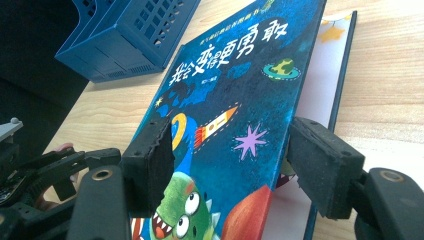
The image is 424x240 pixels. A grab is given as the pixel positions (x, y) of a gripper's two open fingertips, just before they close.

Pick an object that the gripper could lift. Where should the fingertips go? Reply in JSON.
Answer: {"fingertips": [[323, 79], [364, 78]]}

